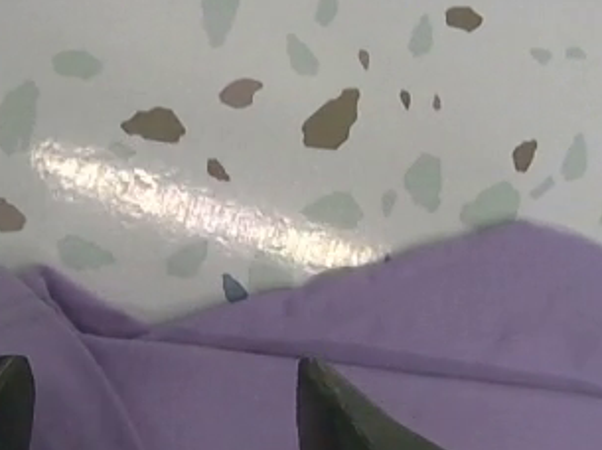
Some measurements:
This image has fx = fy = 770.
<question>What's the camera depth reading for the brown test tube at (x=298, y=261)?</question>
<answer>I don't see a brown test tube.</answer>
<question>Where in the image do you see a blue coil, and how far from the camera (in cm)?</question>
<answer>I don't see a blue coil.</answer>
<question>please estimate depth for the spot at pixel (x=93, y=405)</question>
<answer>From the look of it, the spot at pixel (x=93, y=405) is 21.3 centimeters from the camera.</answer>
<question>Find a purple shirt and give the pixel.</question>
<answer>(x=508, y=383)</answer>
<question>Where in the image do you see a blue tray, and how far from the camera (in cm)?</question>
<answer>No blue tray in view, so I can't say.</answer>
